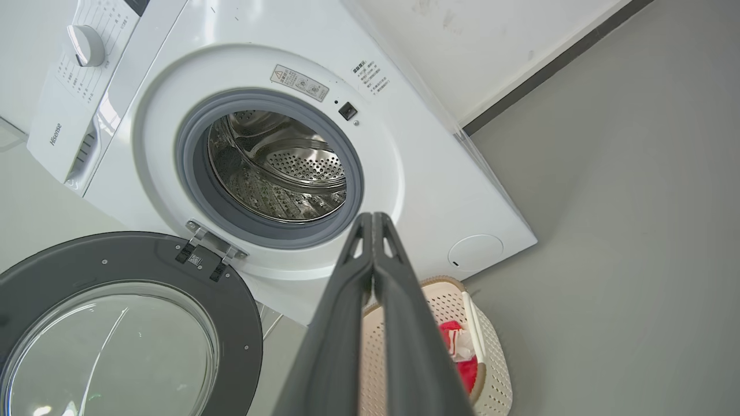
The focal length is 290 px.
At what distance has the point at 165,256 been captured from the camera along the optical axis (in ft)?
1.770

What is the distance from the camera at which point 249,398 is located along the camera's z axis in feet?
1.842

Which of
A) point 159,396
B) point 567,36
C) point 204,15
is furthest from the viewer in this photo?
point 567,36

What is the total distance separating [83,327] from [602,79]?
1267mm

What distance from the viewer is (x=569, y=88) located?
0.830m

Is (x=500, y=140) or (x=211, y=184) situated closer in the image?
(x=211, y=184)

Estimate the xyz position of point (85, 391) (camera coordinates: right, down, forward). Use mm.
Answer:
(-439, 291, 418)

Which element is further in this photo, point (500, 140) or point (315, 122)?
point (500, 140)

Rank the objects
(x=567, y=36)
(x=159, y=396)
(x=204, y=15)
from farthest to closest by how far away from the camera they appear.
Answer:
(x=567, y=36), (x=159, y=396), (x=204, y=15)

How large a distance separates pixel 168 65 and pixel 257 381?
0.598 meters

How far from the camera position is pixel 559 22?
2.722ft

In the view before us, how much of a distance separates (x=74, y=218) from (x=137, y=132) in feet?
3.248

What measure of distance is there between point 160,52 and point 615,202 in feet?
2.705

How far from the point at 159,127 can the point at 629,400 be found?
2.715 feet

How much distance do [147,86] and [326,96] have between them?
268mm

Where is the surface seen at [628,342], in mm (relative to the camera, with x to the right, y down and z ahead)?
(397, 207, 412)

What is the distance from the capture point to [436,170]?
0.486 m

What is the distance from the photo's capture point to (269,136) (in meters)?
0.877

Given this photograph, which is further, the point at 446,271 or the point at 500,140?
the point at 500,140

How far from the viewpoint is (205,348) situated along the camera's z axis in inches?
21.19

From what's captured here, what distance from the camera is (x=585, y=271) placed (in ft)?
1.692

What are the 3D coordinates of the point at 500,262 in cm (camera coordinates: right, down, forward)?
(30.9, 13.1, 65.4)

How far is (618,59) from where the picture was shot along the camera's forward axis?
29.58 inches
